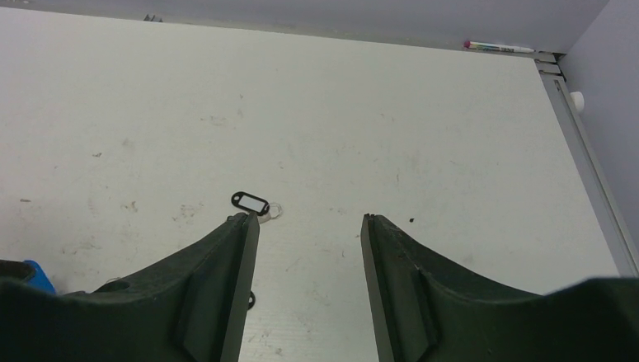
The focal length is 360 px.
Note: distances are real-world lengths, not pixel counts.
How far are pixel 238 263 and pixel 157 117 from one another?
0.441 meters

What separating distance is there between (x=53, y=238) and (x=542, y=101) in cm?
70.2

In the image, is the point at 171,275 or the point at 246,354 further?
the point at 246,354

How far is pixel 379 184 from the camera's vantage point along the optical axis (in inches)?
18.18

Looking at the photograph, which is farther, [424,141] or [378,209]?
[424,141]

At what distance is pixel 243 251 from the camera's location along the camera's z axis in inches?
4.98

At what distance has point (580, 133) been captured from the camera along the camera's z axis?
552 millimetres

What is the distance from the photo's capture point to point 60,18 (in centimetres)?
59.1

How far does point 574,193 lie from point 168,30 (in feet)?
2.179

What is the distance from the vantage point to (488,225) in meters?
0.442

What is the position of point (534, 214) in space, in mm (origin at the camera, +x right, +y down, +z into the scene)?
(273, 43, 454)

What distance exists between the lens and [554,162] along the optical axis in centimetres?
50.2

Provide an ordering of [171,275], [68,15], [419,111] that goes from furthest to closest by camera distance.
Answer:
[68,15] → [419,111] → [171,275]

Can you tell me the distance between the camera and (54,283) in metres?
0.369

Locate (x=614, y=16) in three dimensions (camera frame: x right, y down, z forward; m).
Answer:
(0.464, -0.259, 0.557)

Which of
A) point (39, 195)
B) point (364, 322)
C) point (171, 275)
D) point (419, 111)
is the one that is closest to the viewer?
point (171, 275)

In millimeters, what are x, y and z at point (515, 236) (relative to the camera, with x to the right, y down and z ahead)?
(239, 67, 436)

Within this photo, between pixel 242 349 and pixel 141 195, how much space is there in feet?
0.719

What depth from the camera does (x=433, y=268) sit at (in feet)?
0.283

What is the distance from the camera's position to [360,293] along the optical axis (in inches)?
15.26

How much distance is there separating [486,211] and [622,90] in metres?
0.304

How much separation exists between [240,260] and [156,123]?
1.416ft

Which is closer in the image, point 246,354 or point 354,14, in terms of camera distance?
point 246,354
